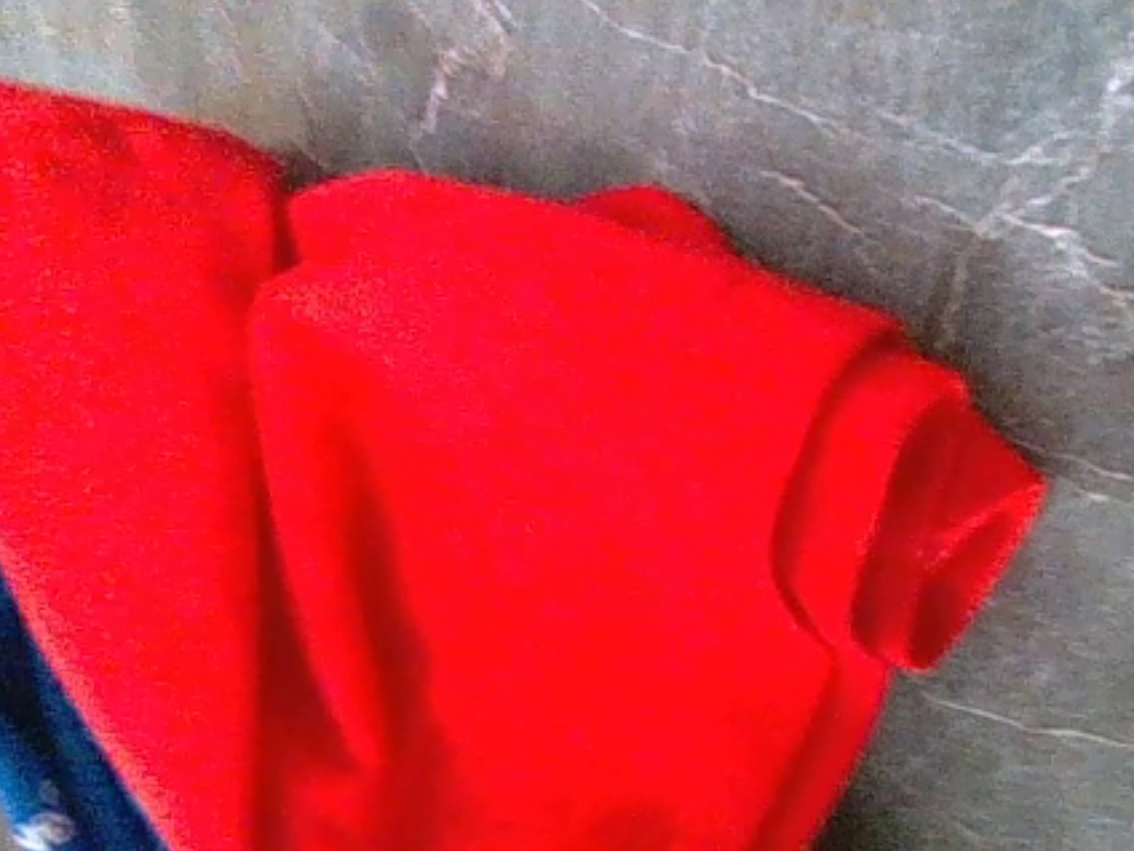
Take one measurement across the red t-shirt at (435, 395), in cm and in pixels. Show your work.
Real span ≈ 9.0 cm
Opposite edges: (97, 732), (642, 191)
Apparent span = √((642 − 97)² + (732 − 191)²) = 768 px
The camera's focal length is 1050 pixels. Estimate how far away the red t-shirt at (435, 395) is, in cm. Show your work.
Depth = focal length × real span / apparent span = 1050 × 9.0 / 768 = 12.3 cm
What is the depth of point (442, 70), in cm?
13.1
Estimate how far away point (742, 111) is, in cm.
10.3
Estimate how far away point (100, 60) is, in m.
0.196
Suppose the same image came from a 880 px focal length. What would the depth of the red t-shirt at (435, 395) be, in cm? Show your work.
Depth = focal length × real span / apparent span = 880 × 9.0 / 768 = 10.3 cm
